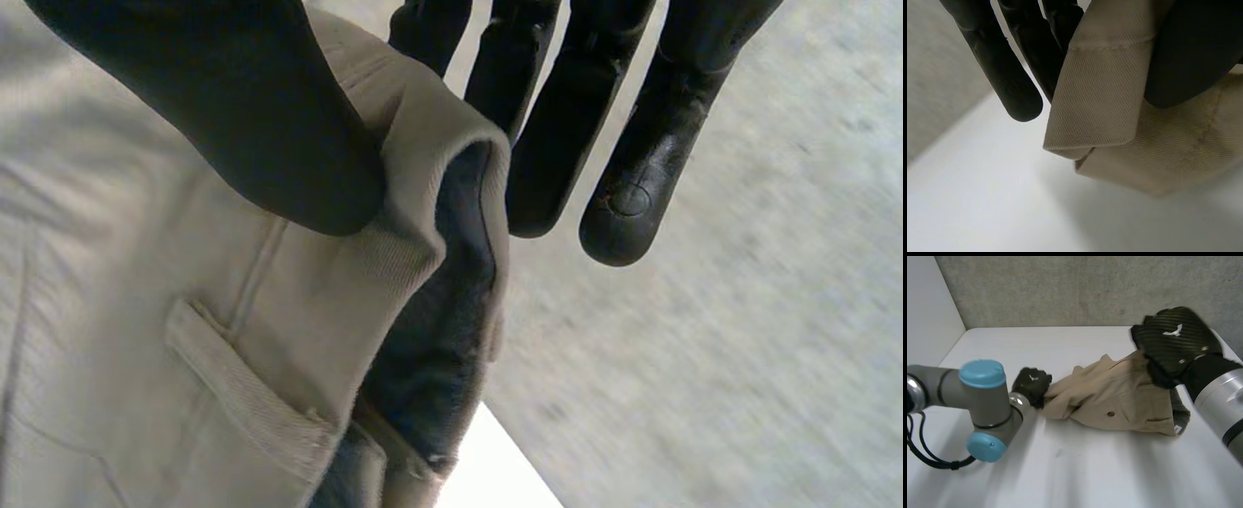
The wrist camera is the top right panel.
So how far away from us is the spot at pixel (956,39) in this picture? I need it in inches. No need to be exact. Approx. 22 inches.
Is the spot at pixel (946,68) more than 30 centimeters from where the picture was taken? Yes.
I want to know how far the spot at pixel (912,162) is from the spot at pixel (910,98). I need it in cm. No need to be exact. Approx. 13 centimeters.
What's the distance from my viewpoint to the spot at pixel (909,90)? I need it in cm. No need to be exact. Approx. 54 centimeters.
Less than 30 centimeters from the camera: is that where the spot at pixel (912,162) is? No.
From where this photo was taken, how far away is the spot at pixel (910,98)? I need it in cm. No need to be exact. Approx. 55 centimeters.
